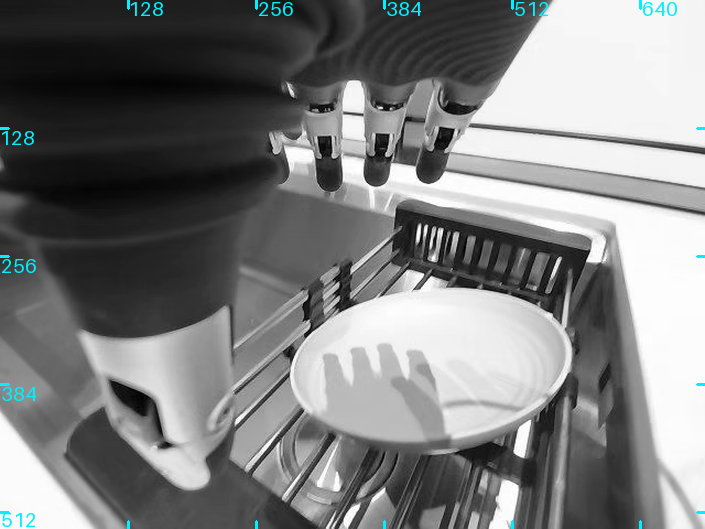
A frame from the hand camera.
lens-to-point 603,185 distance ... 43 cm.
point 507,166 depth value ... 48 cm.
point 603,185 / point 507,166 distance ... 12 cm.
